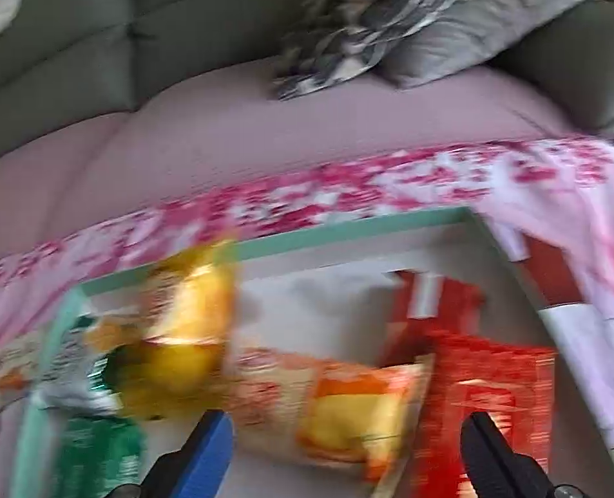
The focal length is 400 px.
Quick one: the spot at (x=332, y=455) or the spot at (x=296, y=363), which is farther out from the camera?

spot at (x=296, y=363)

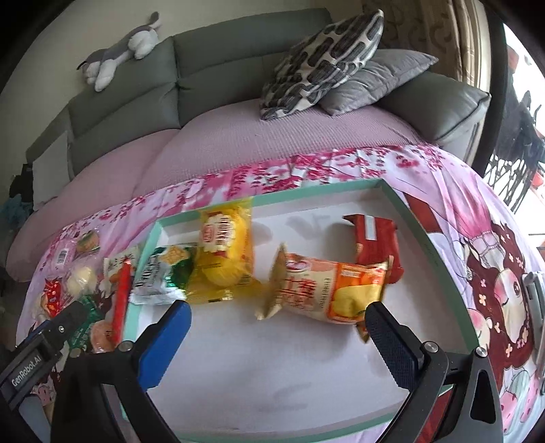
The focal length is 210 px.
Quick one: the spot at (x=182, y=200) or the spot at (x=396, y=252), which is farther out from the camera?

spot at (x=182, y=200)

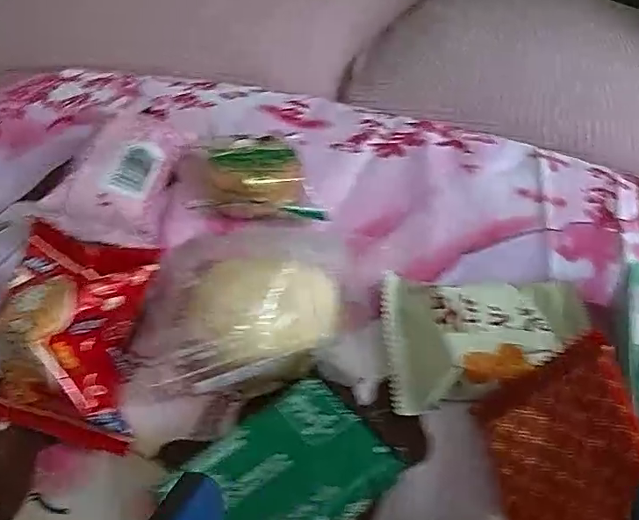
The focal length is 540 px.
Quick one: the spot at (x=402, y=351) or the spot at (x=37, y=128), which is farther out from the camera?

spot at (x=37, y=128)

